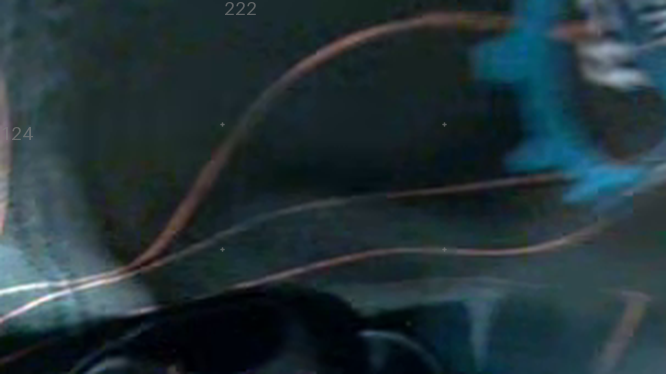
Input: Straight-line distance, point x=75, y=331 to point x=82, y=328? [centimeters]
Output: 0.1
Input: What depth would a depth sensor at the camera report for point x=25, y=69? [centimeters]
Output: 9.4
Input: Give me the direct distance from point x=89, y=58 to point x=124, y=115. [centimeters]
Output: 0.9
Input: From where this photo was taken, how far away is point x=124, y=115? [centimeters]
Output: 9.5
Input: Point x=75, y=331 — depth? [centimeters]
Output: 10.8
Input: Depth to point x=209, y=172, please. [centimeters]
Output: 9.8
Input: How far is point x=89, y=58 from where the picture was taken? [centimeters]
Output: 9.2
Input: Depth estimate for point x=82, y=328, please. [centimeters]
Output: 10.8
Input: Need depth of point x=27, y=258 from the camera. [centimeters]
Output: 10.5
